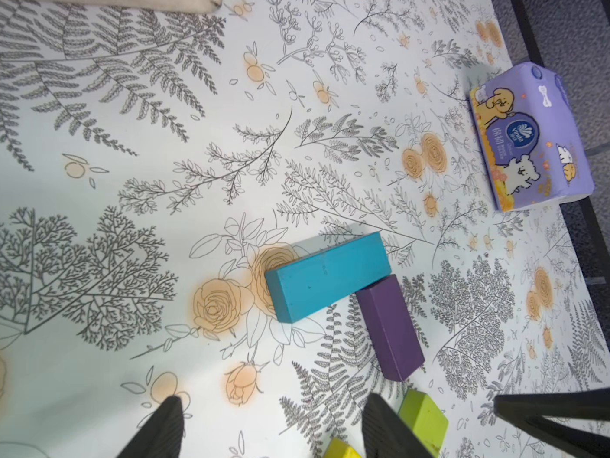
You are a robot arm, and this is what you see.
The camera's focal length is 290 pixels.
Input: Estimate the actual length of the purple tissue pack at x=528, y=133.
Output: approx. 13.4 cm
Input: What's the depth of the purple tissue pack at x=528, y=133 in this frame?
Output: approx. 29.3 cm
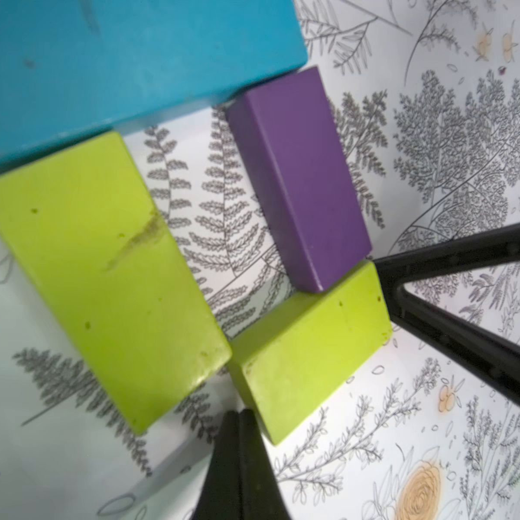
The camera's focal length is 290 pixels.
Input: Estimate the actual length of the long yellow block at x=72, y=213.
Output: approx. 5.9 cm
Input: What's the depth of the long yellow block at x=72, y=213 in this frame?
Output: approx. 6.1 cm
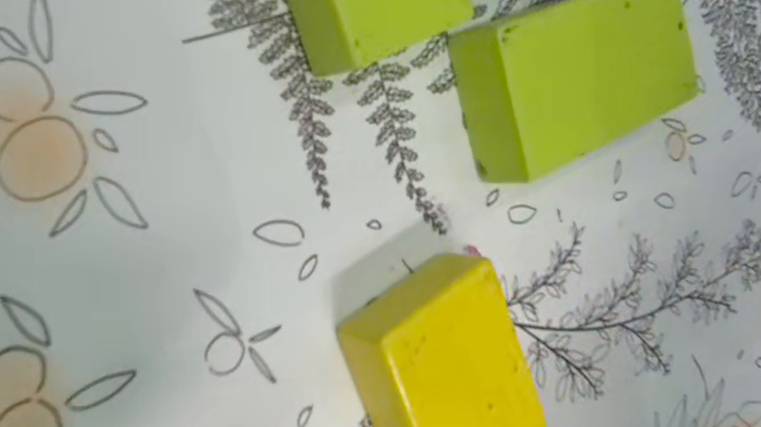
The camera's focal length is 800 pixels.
Input: What's the depth of the short lime block at x=570, y=71 in this frame?
Output: approx. 16.1 cm
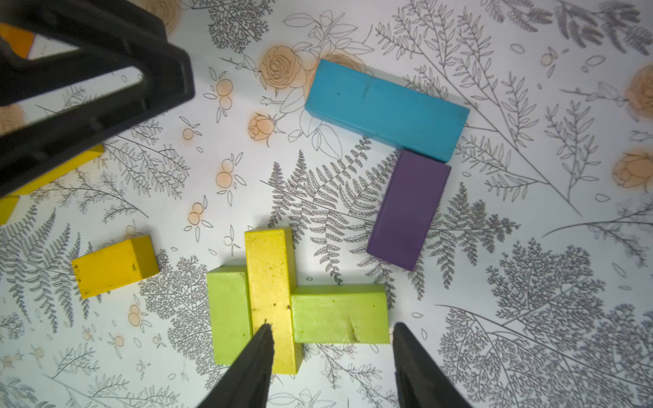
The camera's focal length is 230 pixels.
Input: What's the depth of the teal building block at x=413, y=121 in this frame?
Output: approx. 12.8 cm
